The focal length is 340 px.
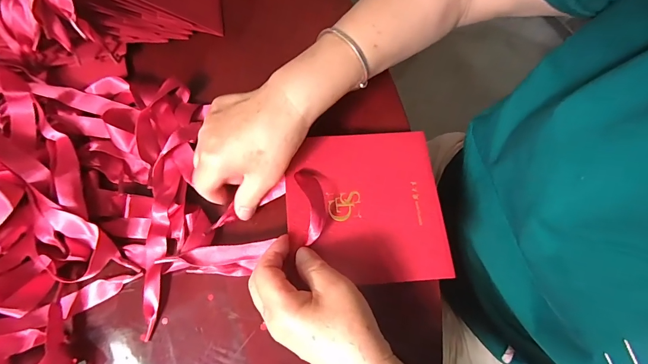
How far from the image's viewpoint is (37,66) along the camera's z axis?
15.09 inches

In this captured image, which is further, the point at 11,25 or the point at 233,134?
the point at 11,25

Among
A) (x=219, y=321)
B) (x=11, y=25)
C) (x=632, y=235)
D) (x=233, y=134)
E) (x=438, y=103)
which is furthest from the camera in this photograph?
(x=438, y=103)

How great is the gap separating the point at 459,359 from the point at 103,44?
1.851ft

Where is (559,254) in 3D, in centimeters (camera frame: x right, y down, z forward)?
(16.9, 5.2, 24.5)

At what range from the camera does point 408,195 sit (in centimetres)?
31.3

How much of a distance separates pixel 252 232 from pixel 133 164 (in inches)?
5.79

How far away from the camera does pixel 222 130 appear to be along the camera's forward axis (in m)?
0.27

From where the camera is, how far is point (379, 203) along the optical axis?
30.9 cm

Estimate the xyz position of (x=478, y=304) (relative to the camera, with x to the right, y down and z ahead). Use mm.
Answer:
(170, 135, 375)

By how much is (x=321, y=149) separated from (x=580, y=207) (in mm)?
202

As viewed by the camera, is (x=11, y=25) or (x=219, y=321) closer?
(x=219, y=321)

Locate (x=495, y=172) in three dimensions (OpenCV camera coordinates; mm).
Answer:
(155, -8, 309)

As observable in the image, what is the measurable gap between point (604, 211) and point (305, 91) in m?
0.21

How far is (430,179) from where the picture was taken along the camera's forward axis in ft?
1.05

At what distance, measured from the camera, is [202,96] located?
0.38m

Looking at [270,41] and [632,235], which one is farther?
[270,41]

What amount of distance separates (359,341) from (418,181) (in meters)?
0.15

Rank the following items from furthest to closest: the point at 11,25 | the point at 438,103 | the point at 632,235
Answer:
the point at 438,103 → the point at 11,25 → the point at 632,235

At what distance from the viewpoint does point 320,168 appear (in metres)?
0.32

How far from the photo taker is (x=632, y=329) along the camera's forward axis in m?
0.20

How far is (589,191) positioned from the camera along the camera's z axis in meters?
0.22

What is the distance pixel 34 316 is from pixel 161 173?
166 millimetres
